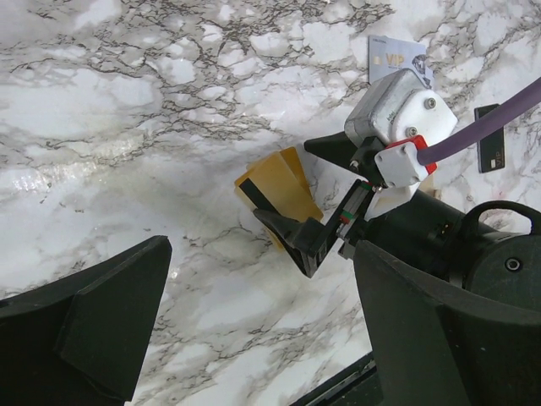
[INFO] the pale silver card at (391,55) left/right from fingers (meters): right: 0.142
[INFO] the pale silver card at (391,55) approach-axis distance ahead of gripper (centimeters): 29.2
